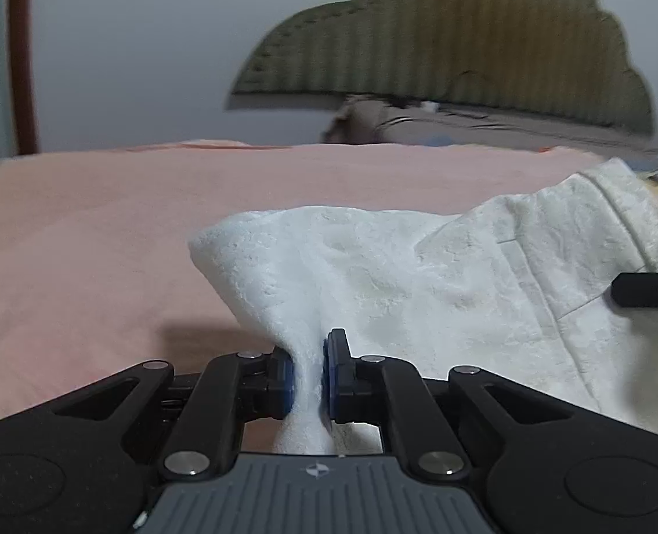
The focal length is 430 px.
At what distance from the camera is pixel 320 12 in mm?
1262

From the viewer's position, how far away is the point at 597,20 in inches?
56.70

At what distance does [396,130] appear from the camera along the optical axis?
111.4 cm

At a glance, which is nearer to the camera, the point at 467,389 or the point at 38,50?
the point at 467,389

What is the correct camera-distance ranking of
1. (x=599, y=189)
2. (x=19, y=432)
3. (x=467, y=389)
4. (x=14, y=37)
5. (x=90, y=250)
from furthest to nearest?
1. (x=14, y=37)
2. (x=90, y=250)
3. (x=599, y=189)
4. (x=467, y=389)
5. (x=19, y=432)

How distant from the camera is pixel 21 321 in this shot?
27.0 cm

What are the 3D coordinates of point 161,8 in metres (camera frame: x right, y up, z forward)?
(-0.562, 0.855, 1.175)

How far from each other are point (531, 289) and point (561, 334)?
0.030m

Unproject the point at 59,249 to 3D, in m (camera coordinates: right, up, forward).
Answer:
(-0.259, 0.013, 0.359)

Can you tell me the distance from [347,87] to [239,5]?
47.4cm

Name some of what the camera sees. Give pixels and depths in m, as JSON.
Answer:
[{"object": "pink bed cover", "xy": [89, 230], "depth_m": 0.397}, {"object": "olive scalloped headboard", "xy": [466, 39], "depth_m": 1.390}]

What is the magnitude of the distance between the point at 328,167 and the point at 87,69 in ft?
3.805

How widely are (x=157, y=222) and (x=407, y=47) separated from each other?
1.273m

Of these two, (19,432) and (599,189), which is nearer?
(19,432)

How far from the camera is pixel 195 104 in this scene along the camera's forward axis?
136.9 centimetres

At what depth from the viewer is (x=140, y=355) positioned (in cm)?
27.1

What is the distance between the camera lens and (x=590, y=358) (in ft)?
0.640

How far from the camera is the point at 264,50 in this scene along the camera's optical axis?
4.239 feet
